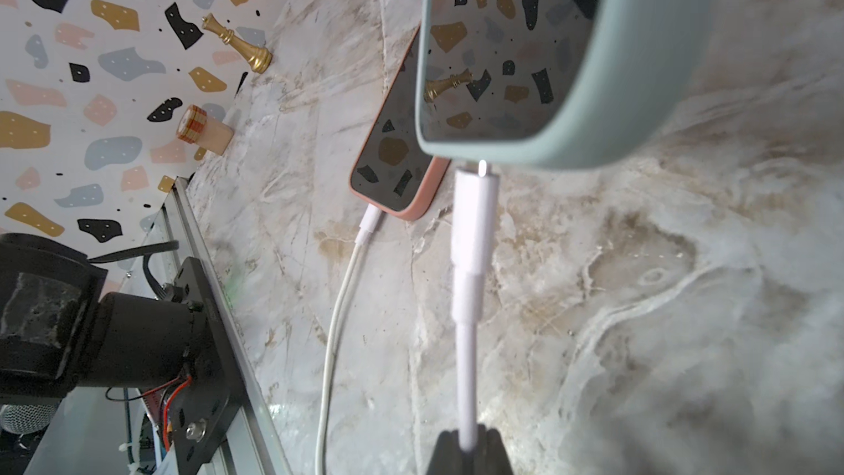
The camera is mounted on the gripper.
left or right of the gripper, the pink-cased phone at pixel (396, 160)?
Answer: Left.
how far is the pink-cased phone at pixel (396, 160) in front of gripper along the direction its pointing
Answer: 14.8 cm.
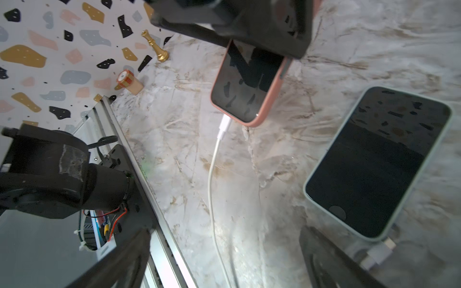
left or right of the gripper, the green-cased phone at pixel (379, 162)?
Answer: Right.
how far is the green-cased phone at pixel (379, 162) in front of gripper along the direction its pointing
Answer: 7.4 cm.
